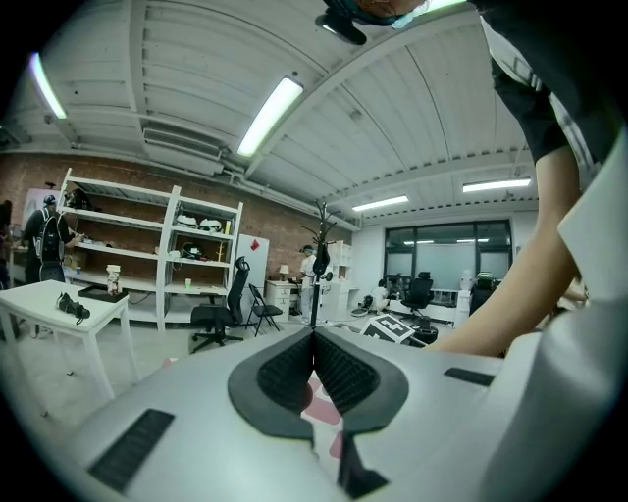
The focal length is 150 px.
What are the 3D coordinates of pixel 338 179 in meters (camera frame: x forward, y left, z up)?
(2.771, -0.493, 1.456)

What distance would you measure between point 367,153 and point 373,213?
8.253ft

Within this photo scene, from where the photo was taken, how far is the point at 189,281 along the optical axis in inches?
67.19

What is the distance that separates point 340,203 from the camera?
381.2 centimetres

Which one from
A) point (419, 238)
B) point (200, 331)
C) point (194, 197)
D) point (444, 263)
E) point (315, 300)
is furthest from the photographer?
point (419, 238)

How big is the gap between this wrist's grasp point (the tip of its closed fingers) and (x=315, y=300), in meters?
1.26

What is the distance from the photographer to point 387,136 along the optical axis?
1.55 metres

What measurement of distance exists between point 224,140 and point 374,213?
4.08m

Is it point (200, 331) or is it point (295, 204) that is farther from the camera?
point (295, 204)

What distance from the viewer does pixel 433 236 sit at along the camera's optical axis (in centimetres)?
347.9

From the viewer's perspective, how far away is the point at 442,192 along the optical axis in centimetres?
245.6

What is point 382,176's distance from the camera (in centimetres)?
245.5

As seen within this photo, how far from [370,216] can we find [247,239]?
3797mm

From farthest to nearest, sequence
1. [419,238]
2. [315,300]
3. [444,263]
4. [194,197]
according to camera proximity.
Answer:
[419,238] > [444,263] > [194,197] > [315,300]

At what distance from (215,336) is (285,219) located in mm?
2689

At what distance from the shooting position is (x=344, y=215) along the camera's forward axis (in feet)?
14.98

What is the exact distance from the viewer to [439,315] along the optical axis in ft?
9.55

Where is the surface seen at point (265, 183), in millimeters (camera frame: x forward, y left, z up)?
(3110, 1090, 1565)

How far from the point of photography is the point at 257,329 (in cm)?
186.4

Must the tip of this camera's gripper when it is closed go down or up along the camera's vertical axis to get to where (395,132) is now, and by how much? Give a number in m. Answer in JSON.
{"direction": "up", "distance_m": 1.602}

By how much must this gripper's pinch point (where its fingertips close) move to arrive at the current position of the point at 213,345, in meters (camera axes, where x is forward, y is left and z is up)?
(1.346, 1.249, -1.108)

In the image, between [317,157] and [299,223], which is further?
[299,223]

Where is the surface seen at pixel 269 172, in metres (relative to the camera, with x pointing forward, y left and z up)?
(2.670, 0.873, 1.601)

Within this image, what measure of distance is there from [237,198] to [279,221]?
1015mm

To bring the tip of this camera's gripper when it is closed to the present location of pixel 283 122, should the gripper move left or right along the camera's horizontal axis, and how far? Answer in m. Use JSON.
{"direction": "left", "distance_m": 0.358}

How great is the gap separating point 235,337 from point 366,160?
10.559ft

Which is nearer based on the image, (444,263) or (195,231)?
(195,231)
